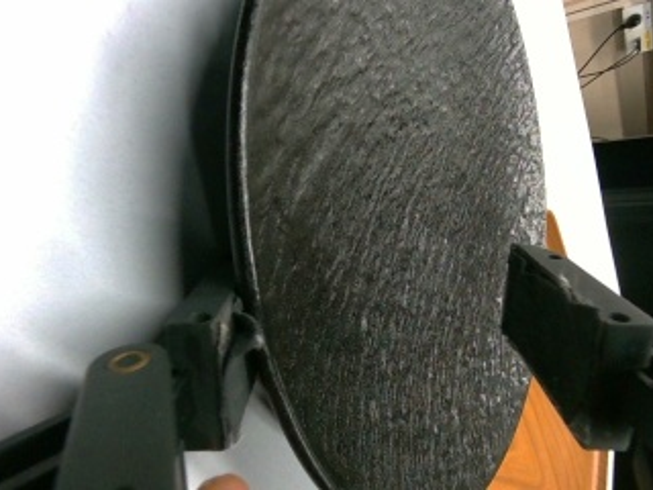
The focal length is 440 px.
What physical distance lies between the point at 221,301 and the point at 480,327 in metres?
0.145

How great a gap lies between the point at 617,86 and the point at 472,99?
5.016 feet

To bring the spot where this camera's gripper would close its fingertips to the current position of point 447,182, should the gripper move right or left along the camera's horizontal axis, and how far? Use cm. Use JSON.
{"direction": "right", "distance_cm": 3.0}

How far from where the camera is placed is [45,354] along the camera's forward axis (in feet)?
0.238

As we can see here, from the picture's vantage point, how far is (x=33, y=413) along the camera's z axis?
72 millimetres

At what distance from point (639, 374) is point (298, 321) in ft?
0.210

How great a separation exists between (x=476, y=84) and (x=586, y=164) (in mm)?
369

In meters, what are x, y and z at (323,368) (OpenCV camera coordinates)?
(-0.001, 0.029, 0.105)

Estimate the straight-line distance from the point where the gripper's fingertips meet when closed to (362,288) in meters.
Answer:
0.014

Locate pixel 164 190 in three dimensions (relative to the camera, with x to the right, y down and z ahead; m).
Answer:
(-0.032, -0.011, 0.090)

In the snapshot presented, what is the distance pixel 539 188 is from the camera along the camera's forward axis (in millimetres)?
226

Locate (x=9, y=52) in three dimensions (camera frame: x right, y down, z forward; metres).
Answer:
(-0.048, -0.029, 0.070)

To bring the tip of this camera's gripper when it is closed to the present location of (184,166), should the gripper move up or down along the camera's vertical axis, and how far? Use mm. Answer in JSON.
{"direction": "up", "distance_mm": 24}

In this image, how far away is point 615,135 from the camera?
1.464 meters

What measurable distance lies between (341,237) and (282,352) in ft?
0.150

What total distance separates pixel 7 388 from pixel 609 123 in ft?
5.786

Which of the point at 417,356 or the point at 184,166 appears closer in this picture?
the point at 184,166

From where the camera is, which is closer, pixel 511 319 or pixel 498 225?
pixel 511 319

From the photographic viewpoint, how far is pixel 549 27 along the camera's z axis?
33.9cm

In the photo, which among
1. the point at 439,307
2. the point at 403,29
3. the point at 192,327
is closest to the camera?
the point at 192,327

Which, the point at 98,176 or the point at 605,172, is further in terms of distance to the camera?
the point at 605,172

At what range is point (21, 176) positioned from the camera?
0.233ft

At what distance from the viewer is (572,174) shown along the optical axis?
1.351 feet

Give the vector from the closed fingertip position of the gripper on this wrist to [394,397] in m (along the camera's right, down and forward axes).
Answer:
(0.004, 0.038, 0.019)

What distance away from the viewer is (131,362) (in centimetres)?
6.3

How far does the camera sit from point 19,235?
71 millimetres

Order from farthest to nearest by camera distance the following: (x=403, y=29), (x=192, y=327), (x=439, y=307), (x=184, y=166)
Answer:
(x=439, y=307)
(x=403, y=29)
(x=184, y=166)
(x=192, y=327)
